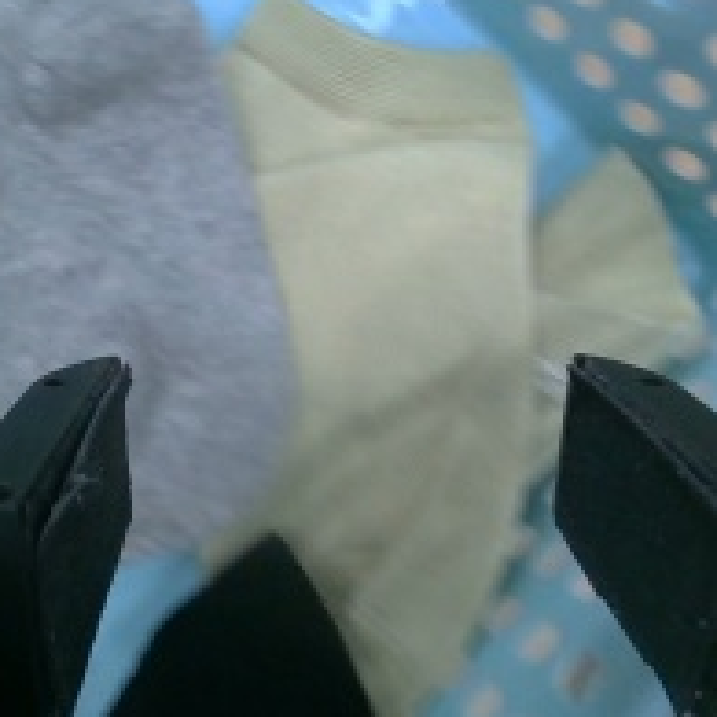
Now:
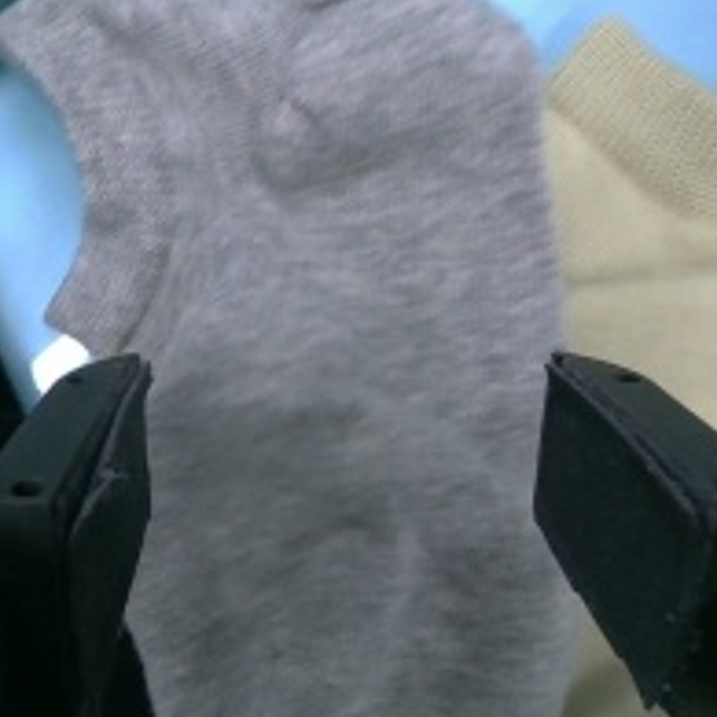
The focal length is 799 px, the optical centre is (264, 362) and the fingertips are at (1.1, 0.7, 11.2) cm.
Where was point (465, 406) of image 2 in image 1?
[189, 259]
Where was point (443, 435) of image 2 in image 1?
[175, 278]
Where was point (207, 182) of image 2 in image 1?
out of view
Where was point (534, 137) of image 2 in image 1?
[211, 70]
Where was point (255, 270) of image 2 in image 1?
[31, 180]
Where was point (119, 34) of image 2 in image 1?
out of view
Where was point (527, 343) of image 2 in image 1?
[225, 211]
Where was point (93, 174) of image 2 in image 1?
out of view
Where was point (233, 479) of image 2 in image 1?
[30, 324]
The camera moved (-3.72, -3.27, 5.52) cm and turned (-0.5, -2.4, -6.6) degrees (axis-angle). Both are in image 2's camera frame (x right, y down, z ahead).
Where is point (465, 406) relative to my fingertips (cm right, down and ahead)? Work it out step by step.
In image 1: (189, 259)
Lens distortion: small
Corrected for the turn = (189, 259) rotated by (0.5, 2.4, 6.6) degrees = (235, 246)
Disparity in x = 235 - 465 = -230 px
Pixels from centre = 235 - 264 = -29 px
Depth = (focal length * move right - pixels from centre * move ahead) / disparity = (799 * (-3.72) - (-29) * 5.52) / (-230) = (-2972.28 - (-160.08)) / (-230) = -2812.2 / (-230) = 12.2 cm
Right of the camera = (x - centre x) * depth / focal length = (465 - 264) * 12.2 / 799 = 3.1 cm
Down from the camera = (y - centre y) * depth / focal length = (406 - 362) * 12.2 / 799 = 0.7 cm
From the fingertips = (right, down, depth) - fingertips = (3.1, 0.7, 12.2) - (1.1, 0.7, 11.2) = (2.0, 0.0, 1.0) cm
Between the fingers? maybe
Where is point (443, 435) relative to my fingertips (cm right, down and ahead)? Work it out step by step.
In image 1: (175, 278)
Lens distortion: small
Corrected for the turn = (175, 278) rotated by (0.5, 2.4, 6.6) degrees = (219, 264)
Disparity in x = 219 - 443 = -224 px
Pixels from centre = 219 - 264 = -45 px
Depth = (focal length * move right - pixels from centre * move ahead) / disparity = (799 * (-3.72) - (-45) * 5.52) / (-224) = (-2972.28 - (-248.4)) / (-224) = -2723.88 / (-224) = 12.2 cm
Right of the camera = (x - centre x) * depth / focal length = (443 - 264) * 12.2 / 799 = 2.7 cm
Down from the camera = (y - centre y) * depth / focal length = (435 - 362) * 12.2 / 799 = 1.1 cm
From the fingertips = (right, down, depth) - fingertips = (2.7, 1.1, 12.2) - (1.1, 0.7, 11.2) = (1.6, 0.4, 1.0) cm
Between the fingers? maybe
